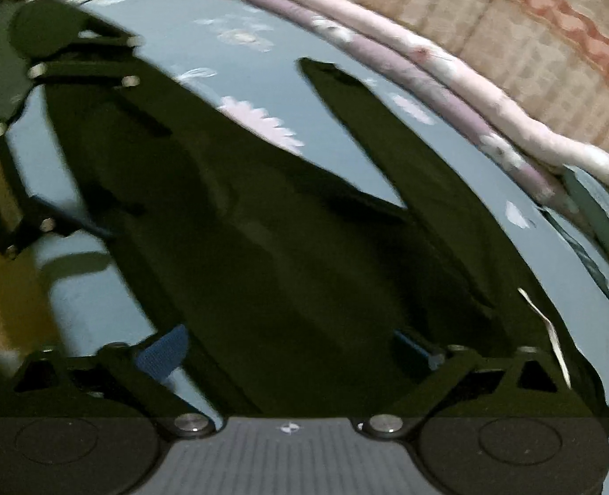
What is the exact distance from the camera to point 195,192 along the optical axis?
0.254m

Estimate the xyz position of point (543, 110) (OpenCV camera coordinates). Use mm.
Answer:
(1710, -977, 1751)

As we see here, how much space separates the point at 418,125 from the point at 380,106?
0.422 feet

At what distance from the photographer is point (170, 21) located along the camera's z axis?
599 mm

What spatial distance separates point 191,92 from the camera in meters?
0.371

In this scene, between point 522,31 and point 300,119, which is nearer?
point 300,119

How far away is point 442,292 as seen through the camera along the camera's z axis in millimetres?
271

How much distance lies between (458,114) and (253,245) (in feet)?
3.207

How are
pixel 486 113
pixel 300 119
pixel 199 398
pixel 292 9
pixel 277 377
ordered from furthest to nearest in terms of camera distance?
pixel 292 9
pixel 486 113
pixel 300 119
pixel 277 377
pixel 199 398

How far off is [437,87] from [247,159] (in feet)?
3.053

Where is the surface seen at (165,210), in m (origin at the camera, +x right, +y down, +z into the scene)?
(-0.103, -0.028, 0.231)

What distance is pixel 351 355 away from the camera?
21.9 centimetres

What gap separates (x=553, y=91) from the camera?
5.386 feet

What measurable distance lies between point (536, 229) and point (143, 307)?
82.6cm

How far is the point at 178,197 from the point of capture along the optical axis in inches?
9.62

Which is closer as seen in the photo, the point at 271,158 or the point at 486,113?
the point at 271,158

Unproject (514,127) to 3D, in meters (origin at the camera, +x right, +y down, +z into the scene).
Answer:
(0.673, -0.381, 0.848)

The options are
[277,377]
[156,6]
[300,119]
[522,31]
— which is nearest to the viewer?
[277,377]

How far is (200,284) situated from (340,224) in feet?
0.481

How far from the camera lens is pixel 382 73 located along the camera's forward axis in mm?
1027

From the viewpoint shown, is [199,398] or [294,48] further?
[294,48]

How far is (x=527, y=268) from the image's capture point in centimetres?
45.7

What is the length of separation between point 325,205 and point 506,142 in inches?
35.90
